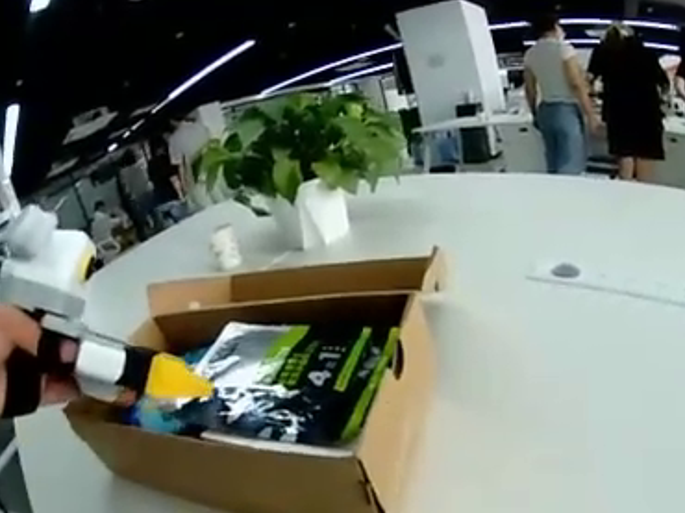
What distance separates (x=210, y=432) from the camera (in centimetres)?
22.3

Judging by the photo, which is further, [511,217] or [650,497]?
[511,217]

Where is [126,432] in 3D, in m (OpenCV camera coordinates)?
(-0.155, 0.116, 0.225)

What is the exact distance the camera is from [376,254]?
631 millimetres

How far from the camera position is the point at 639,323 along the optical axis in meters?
0.31

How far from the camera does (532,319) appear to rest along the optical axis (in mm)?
363

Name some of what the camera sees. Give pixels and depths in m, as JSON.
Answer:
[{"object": "box", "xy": [278, 476], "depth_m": 0.181}, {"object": "plant", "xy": [297, 150], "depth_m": 0.641}]

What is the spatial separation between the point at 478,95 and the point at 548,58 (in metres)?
3.06

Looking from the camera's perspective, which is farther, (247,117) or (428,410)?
(247,117)

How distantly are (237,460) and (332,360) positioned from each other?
9.8 cm

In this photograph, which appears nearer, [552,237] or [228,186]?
[552,237]

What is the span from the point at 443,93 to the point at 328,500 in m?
5.80

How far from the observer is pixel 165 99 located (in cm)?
564.6

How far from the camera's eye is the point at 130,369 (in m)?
0.21

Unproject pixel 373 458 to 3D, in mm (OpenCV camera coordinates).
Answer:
(15, 94, 165)

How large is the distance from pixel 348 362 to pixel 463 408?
0.10 meters

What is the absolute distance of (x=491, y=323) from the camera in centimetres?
37.6

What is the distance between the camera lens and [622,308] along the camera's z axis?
33.7 cm
